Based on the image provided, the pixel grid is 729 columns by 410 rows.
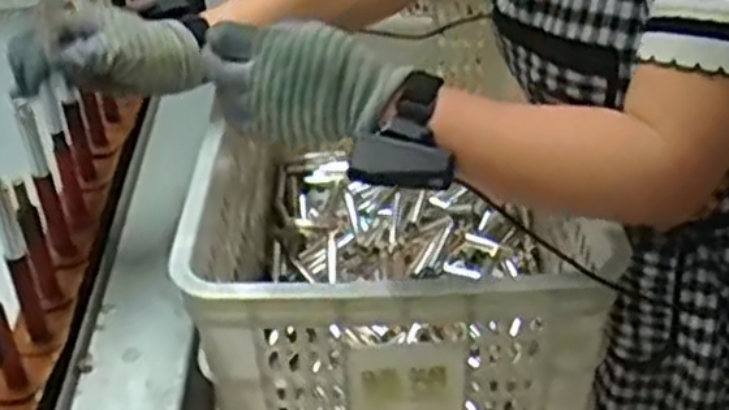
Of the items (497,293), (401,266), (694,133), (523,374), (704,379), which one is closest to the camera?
(694,133)

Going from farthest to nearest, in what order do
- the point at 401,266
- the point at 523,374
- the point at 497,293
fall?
the point at 401,266 → the point at 523,374 → the point at 497,293

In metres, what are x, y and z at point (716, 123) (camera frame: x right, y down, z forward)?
(0.239, -0.056, 0.608)

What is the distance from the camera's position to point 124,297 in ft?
2.750

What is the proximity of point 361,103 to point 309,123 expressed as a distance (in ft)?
0.131

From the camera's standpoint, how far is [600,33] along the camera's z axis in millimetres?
705

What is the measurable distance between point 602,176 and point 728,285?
9.68 inches

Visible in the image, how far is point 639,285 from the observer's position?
2.750 feet

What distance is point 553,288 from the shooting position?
0.675 meters

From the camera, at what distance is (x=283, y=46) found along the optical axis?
2.098 feet

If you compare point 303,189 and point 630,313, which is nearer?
point 630,313

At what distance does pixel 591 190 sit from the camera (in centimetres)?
66.2

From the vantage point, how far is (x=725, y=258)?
0.810 metres

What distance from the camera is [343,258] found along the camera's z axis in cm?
105.9

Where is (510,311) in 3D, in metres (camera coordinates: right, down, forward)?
(0.113, 0.082, 0.700)

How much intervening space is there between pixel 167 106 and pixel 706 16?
23.89 inches

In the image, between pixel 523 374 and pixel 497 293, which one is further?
pixel 523 374

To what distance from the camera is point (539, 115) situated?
2.147 ft

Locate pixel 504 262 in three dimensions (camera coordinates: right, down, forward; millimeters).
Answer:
(154, 63, 999)

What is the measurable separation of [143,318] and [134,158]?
22.1cm

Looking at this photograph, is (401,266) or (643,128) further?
(401,266)

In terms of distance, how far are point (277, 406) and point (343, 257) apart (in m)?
0.306

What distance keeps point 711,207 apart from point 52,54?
0.571m
